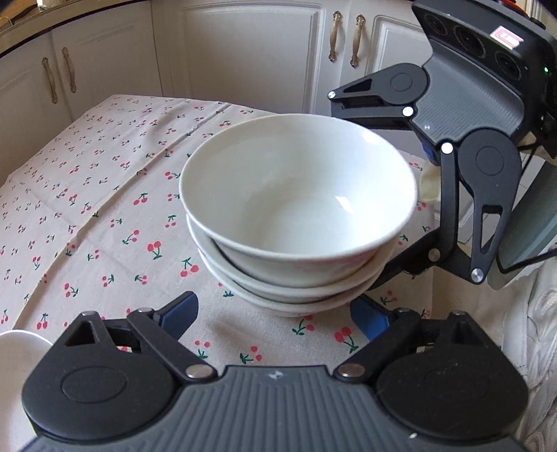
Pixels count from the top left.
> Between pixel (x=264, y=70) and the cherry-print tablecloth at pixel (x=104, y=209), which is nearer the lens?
The cherry-print tablecloth at pixel (x=104, y=209).
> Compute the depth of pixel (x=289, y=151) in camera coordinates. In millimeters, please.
Around 156 mm.
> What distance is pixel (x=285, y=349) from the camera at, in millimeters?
Around 147 mm.
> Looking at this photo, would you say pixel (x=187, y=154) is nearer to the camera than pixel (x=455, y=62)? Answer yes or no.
No.
